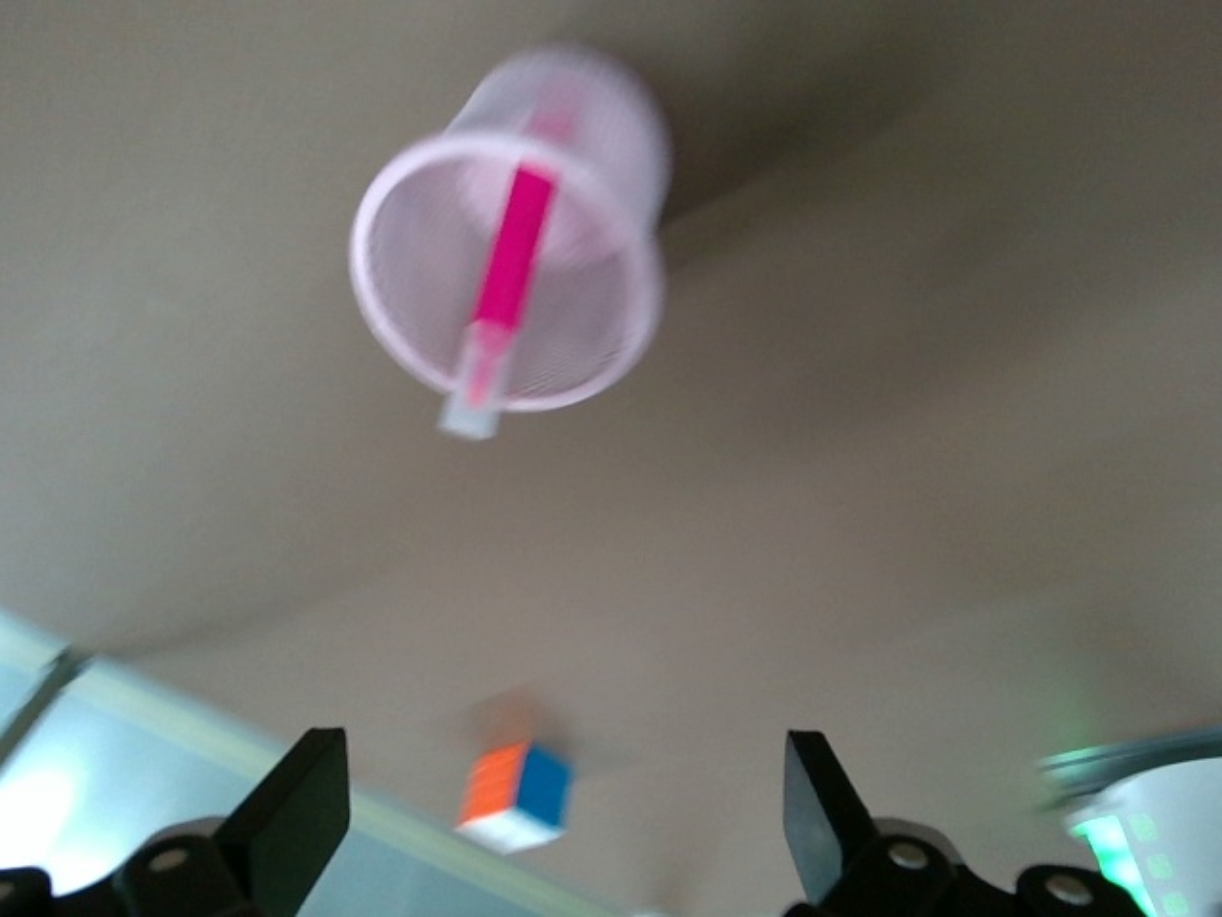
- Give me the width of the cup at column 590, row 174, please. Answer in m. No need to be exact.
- The breadth of the cup at column 590, row 174 is about 0.09 metres.
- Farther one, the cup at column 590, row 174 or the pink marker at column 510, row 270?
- Of the cup at column 590, row 174 and the pink marker at column 510, row 270, the more remote from the camera is the pink marker.
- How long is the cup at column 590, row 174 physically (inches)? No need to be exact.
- Lengthwise, the cup at column 590, row 174 comes in at around 5 inches.
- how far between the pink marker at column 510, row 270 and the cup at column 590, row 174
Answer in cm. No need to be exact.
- The distance separating the pink marker at column 510, row 270 and the cup at column 590, row 174 is roughly 6 centimetres.
